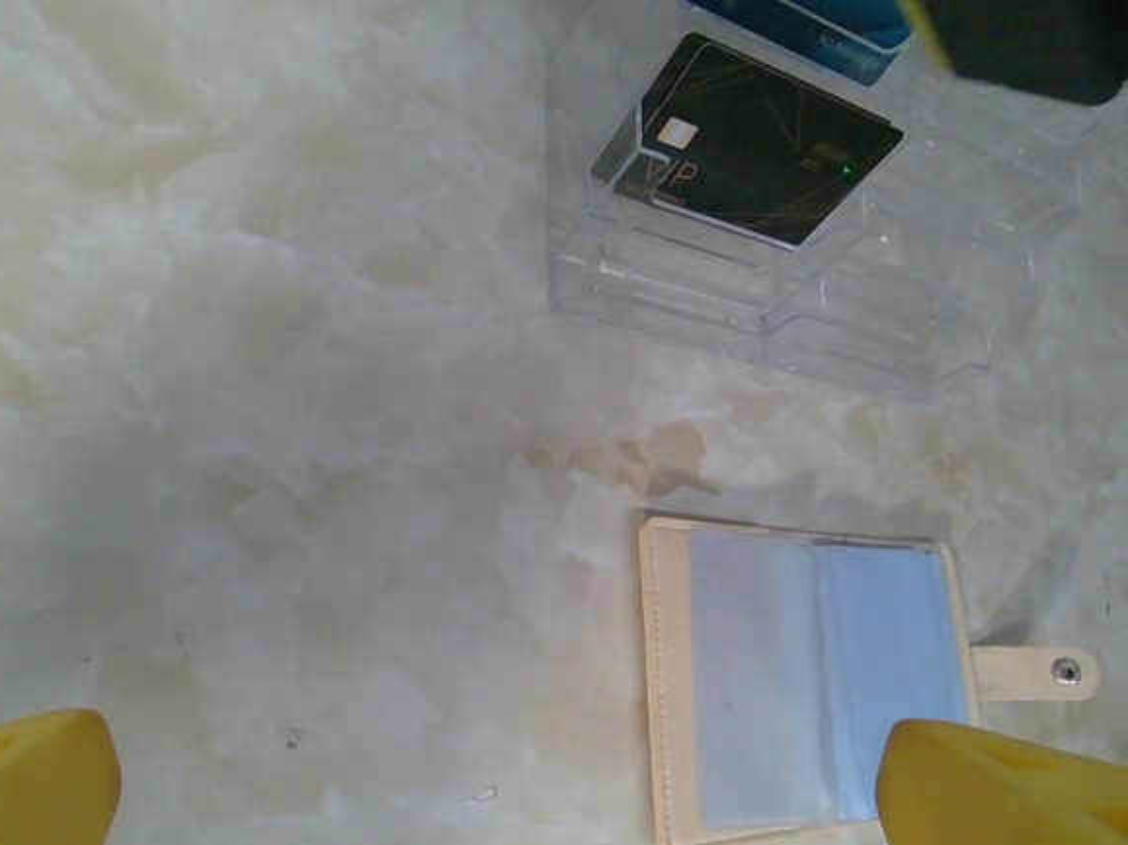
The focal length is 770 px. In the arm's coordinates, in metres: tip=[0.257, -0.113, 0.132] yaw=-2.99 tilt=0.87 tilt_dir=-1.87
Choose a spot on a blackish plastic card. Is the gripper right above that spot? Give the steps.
Blackish plastic card: at (758, 137)
Spot straight below the gripper: (279, 733)
Gap right in the image ≈ 0.121 m
Gap up in the image ≈ 0.181 m
Image right, in the arm's axes = (cos(yaw), sin(yaw)) = (cos(-2.99), sin(-2.99)) = (-0.989, -0.151)
Image up, in the arm's axes = (-sin(yaw), cos(yaw)) = (0.151, -0.989)
Move = gap right · image right + gap up · image up = 0.121 · (-0.989, -0.151) + 0.181 · (0.151, -0.989) = (-0.092, -0.197) m
Goal = tip + move = (0.257, -0.113) + (-0.092, -0.197) = (0.165, -0.310) m
Distance to move = √((-0.092)² + (-0.197)²) = 0.217 m
Lined up (within 0.02 m)? 0.217 ≥ 0.02, so no
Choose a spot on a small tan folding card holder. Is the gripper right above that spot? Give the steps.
Small tan folding card holder: at (797, 684)
Spot straight below the gripper: (279, 733)
Gap right in the image ≈ 0.176 m
Gap up in the image ≈ 0.016 m
Image right, in the arm's axes = (cos(yaw), sin(yaw)) = (cos(-2.99), sin(-2.99)) = (-0.989, -0.151)
Image up, in the arm's axes = (-sin(yaw), cos(yaw)) = (0.151, -0.989)
Move = gap right · image right + gap up · image up = 0.176 · (-0.989, -0.151) + 0.016 · (0.151, -0.989) = (-0.172, -0.042) m
Goal = tip + move = (0.257, -0.113) + (-0.172, -0.042) = (0.085, -0.155) m
Distance to move = √((-0.172)² + (-0.042)²) = 0.177 m
Lined up (within 0.02 m)? 0.177 ≥ 0.02, so no
